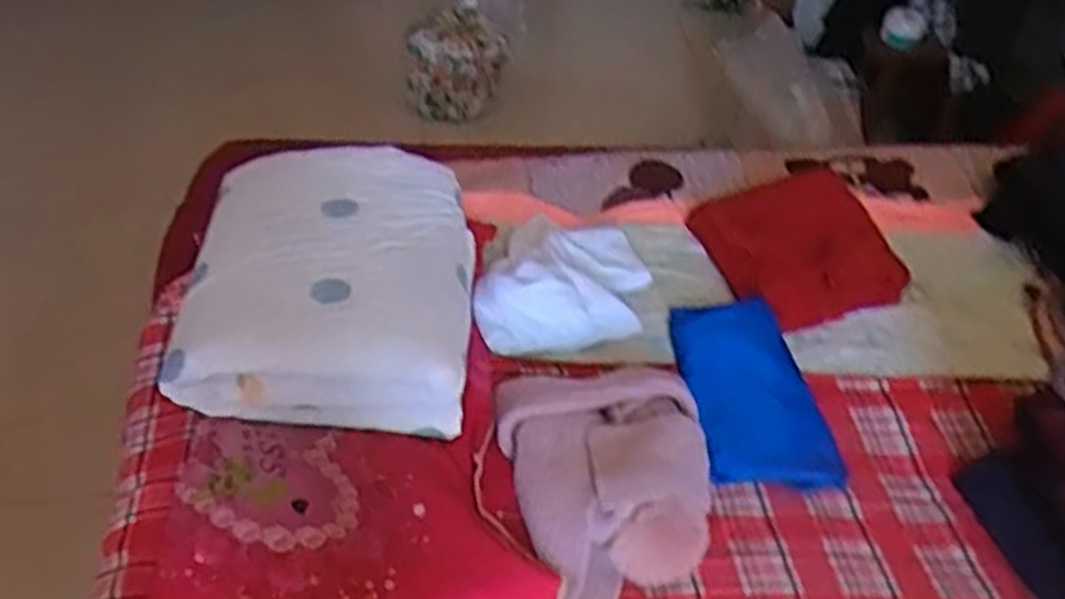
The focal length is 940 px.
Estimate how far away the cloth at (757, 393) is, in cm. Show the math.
Opposite edges: (744, 298), (804, 489)
Physical size ≈ 25.8 cm
Size in pixels = √((804 - 744)² + (489 - 298)²) = 200 px
Distance from the camera = focal length × physical size / size in pixels = 940 × 25.8 / 200 = 121.3 cm
